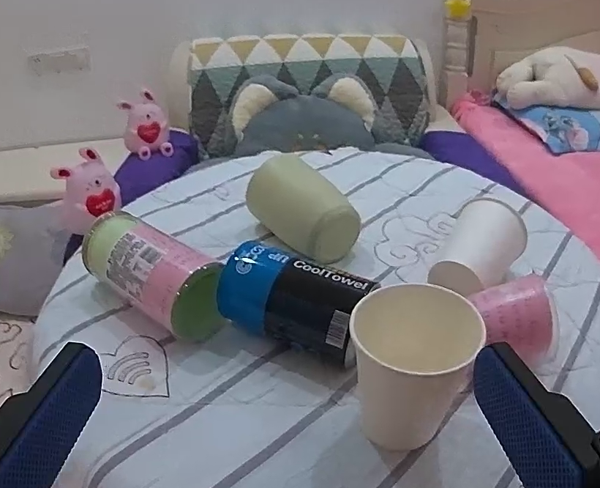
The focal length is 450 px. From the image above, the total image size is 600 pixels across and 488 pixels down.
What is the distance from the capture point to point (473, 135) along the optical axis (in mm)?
1165

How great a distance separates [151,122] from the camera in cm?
98.8

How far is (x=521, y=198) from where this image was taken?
20.75 inches

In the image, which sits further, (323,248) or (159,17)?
(159,17)

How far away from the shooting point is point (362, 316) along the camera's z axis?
247 mm

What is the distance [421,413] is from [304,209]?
22.6 cm

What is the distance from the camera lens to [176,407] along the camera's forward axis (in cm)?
28.1

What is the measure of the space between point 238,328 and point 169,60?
1.183 metres

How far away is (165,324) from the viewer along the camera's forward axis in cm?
31.1

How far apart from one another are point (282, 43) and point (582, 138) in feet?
2.880

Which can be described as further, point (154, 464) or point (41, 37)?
point (41, 37)

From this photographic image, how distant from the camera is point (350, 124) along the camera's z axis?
3.512ft

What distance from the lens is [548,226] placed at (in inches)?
18.20

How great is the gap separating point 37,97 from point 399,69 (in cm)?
119.9

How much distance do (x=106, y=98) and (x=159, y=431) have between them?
1346mm

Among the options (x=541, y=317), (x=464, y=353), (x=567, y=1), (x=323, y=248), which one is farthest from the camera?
(x=567, y=1)

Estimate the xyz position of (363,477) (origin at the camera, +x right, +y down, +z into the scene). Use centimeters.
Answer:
(3.8, 13.7, 23.9)

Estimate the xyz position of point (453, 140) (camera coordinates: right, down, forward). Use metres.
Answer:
(0.385, -0.254, 1.063)

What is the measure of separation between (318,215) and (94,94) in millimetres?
1257

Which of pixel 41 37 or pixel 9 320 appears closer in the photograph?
pixel 9 320

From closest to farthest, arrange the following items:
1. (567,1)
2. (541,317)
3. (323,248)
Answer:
(541,317), (323,248), (567,1)

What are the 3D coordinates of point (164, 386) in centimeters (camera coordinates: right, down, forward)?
(-9.4, 10.1, 29.6)

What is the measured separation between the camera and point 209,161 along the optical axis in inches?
41.60
